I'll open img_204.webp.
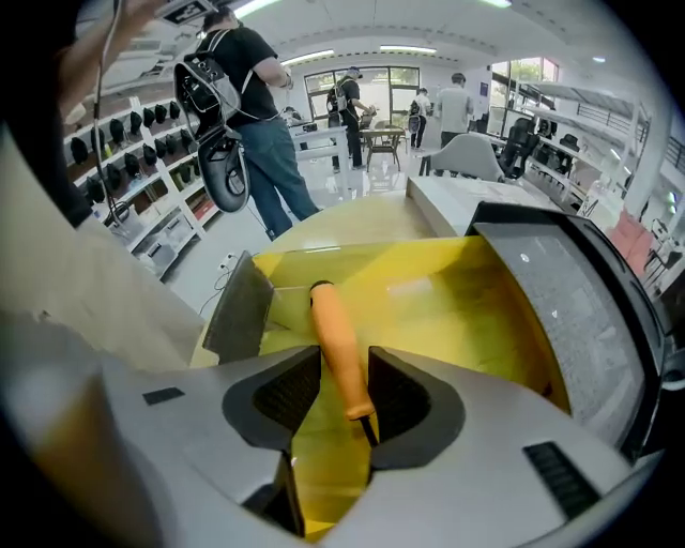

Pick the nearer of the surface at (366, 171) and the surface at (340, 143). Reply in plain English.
I'd say the surface at (340, 143).
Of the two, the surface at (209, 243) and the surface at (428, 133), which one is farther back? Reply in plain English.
The surface at (428, 133), by depth.
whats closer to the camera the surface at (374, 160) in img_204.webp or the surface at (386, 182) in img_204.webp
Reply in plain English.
The surface at (386, 182) in img_204.webp is nearer.
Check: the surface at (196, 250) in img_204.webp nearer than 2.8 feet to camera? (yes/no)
No
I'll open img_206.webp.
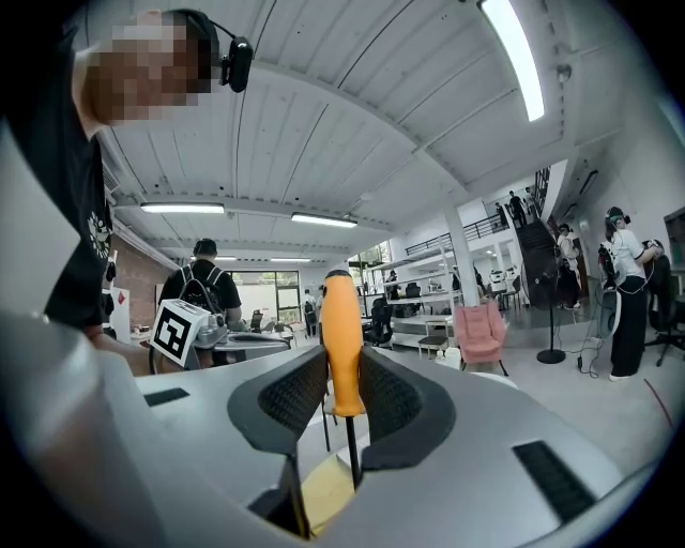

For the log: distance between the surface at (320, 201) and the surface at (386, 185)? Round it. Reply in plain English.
Looks like 4 feet.
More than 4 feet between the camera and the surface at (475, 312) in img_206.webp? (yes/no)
Yes
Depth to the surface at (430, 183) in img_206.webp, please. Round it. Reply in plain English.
Close to 8 feet.
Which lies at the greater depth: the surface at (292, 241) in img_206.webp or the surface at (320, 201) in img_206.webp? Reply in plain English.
It's the surface at (292, 241) in img_206.webp.
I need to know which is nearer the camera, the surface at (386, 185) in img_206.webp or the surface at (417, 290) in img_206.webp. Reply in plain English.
The surface at (386, 185) in img_206.webp is the nearer one.
